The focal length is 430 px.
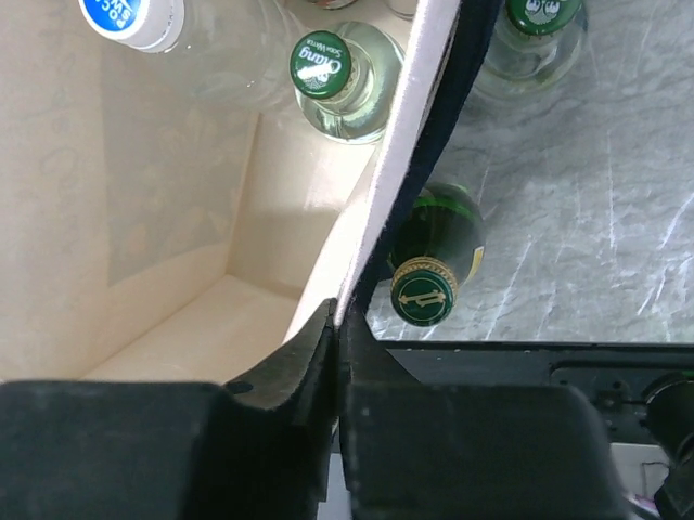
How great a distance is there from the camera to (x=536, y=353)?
1.179 feet

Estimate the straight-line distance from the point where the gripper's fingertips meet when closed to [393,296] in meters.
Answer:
0.037

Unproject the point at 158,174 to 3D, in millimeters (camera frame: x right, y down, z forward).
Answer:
(-125, -52, 270)

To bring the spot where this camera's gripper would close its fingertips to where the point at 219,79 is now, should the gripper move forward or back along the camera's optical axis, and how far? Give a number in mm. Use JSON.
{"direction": "forward", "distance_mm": 52}

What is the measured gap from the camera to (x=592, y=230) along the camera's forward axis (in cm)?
32.7

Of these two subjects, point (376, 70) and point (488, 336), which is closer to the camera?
point (376, 70)

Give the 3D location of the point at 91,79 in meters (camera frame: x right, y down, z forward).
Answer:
(-0.125, -0.084, 0.199)

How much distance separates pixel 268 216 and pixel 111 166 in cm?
16.0

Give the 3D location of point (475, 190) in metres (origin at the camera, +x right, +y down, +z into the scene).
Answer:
(0.096, -0.054, 0.339)

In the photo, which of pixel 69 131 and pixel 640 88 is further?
pixel 640 88

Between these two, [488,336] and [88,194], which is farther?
[488,336]

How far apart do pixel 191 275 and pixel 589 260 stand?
31.6cm

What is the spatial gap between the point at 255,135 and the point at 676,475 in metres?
0.380

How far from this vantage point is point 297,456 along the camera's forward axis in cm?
6.1

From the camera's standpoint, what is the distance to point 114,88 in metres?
0.214

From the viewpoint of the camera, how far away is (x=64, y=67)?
184mm

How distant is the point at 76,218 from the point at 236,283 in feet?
0.578

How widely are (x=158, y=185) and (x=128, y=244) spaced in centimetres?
4.2

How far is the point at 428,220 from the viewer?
247 mm

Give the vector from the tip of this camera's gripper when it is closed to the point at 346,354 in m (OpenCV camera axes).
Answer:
(0.003, 0.003, -0.054)

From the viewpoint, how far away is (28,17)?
16.4 cm

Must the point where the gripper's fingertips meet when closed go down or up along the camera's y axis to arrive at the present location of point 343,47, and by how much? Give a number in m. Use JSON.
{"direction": "up", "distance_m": 0.105}

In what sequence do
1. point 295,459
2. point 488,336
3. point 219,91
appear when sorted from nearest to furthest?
point 295,459
point 219,91
point 488,336

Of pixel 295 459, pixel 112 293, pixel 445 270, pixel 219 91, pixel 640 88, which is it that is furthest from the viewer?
pixel 640 88

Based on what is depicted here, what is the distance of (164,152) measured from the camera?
0.878 feet

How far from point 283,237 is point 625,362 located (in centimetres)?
30.4

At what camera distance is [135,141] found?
240mm
